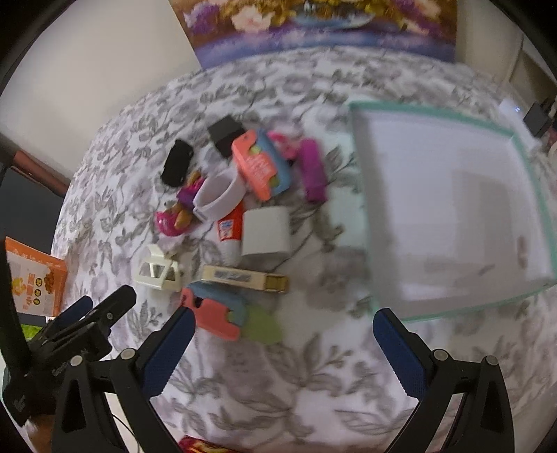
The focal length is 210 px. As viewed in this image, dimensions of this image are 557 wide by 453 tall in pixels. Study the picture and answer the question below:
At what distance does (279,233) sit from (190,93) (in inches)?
15.47

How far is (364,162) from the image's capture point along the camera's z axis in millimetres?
204

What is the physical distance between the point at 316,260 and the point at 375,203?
80 mm

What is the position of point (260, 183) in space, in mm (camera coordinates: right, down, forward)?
(-20, -59, 198)

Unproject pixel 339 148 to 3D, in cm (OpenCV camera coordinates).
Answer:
(6.5, -10.9, 21.8)

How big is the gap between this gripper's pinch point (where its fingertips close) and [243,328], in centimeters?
6.7

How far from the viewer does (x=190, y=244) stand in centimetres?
22.7

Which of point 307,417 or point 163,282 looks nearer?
point 307,417

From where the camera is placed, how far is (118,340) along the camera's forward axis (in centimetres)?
21.9

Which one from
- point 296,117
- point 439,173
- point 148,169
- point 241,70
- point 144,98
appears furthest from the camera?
point 144,98

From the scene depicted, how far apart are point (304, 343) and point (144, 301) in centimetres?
20.0

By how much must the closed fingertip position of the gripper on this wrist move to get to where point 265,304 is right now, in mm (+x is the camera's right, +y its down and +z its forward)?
(-16, 18, 62)

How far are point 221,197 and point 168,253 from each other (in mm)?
107

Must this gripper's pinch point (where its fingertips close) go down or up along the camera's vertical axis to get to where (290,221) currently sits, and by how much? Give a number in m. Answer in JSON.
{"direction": "up", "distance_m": 0.060}

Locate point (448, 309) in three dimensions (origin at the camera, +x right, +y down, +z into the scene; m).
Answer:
(0.156, 0.059, 0.149)

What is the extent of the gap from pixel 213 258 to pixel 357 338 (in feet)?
0.53

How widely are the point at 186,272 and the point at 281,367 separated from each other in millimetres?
141

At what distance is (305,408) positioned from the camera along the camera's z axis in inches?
6.10

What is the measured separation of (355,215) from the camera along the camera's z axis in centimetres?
19.5

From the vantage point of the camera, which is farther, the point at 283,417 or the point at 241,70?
the point at 241,70

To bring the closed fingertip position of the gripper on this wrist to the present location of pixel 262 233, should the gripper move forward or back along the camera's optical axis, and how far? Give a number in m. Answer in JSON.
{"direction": "forward", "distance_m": 0.053}

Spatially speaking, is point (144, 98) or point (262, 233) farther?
point (144, 98)

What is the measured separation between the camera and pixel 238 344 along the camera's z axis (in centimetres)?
18.6

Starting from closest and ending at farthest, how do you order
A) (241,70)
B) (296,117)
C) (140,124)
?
(296,117) → (241,70) → (140,124)

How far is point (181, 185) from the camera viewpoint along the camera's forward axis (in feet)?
0.83

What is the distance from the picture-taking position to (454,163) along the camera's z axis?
0.18 metres

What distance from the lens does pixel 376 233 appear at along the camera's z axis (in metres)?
0.18
